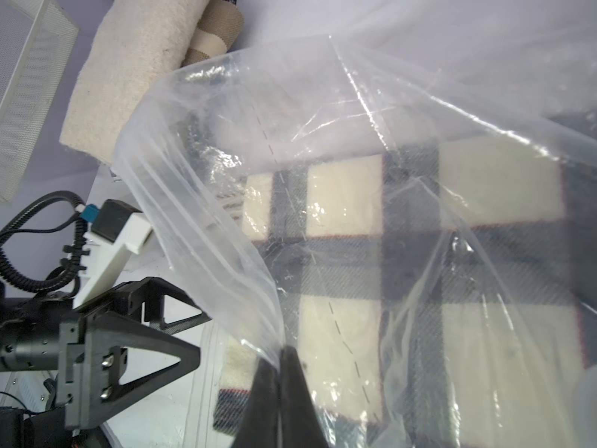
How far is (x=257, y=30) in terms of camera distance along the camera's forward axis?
0.409 m

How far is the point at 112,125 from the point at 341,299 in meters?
0.391

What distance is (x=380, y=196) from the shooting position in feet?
0.797

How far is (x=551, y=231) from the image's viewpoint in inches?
7.57

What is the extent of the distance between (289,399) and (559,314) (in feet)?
0.667

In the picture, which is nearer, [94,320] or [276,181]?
[94,320]

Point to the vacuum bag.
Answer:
[194, 217]

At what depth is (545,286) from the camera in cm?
18.6

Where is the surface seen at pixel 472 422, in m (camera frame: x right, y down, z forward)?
(0.119, 0.128, 0.185)

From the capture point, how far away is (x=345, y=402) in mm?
220

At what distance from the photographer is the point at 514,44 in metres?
0.247

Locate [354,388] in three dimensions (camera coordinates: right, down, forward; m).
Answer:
(0.046, 0.130, 0.219)

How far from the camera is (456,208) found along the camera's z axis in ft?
0.713

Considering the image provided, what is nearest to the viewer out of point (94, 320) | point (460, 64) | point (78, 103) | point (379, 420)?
point (94, 320)

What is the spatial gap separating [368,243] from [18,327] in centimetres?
30.0

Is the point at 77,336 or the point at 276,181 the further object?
the point at 276,181

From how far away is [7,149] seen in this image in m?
0.374

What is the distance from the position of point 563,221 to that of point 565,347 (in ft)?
0.255
